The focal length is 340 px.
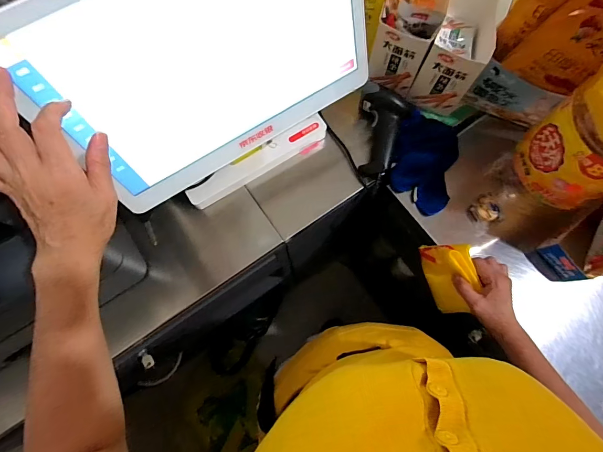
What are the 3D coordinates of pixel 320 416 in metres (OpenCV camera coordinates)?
(0.015, 0.135, 0.240)

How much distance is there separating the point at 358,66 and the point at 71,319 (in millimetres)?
440

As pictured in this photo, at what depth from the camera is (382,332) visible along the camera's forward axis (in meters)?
0.451

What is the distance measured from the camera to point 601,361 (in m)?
0.502

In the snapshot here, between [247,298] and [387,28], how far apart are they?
669mm

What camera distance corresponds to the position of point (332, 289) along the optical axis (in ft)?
4.127

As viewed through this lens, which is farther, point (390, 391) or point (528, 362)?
point (528, 362)

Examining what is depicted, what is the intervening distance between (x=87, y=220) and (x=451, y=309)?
0.490m

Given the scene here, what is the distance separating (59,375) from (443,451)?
312 millimetres

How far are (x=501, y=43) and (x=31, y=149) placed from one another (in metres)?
0.607

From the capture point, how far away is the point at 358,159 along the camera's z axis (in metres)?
0.607

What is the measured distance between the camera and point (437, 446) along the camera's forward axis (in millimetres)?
205

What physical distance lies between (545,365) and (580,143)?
28.5cm

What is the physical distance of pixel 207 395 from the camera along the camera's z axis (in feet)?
3.732

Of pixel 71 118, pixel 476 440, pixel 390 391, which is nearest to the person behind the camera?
pixel 476 440

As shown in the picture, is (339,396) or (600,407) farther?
(600,407)

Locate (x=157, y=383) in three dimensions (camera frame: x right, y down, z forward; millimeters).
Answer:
(-429, 476, 1051)

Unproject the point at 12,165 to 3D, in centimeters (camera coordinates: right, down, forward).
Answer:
(-22.5, -4.7, 27.9)

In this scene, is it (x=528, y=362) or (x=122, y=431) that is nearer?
(x=122, y=431)

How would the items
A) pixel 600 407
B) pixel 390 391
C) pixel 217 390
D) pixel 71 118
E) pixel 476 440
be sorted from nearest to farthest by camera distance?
pixel 476 440
pixel 390 391
pixel 71 118
pixel 600 407
pixel 217 390

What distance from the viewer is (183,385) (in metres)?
1.103

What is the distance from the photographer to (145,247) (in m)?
0.568

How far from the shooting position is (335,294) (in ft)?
4.116
